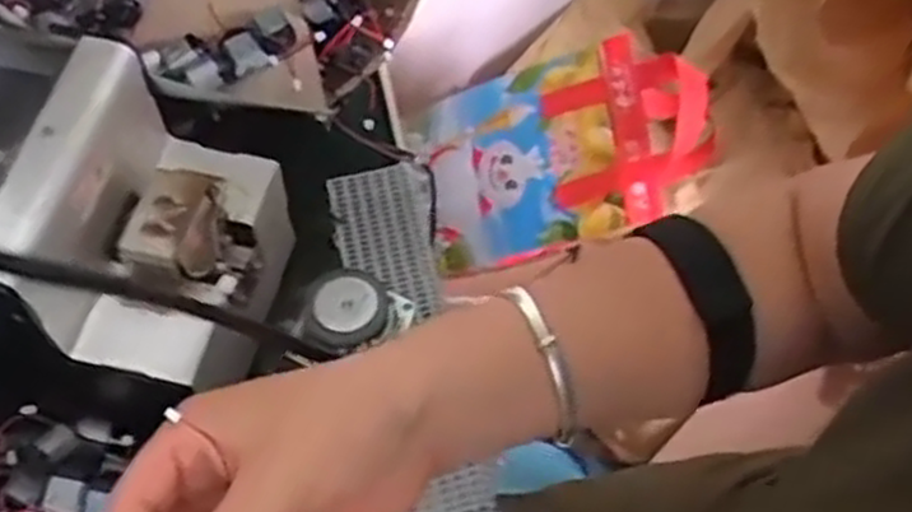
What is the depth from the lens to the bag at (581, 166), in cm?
91.1
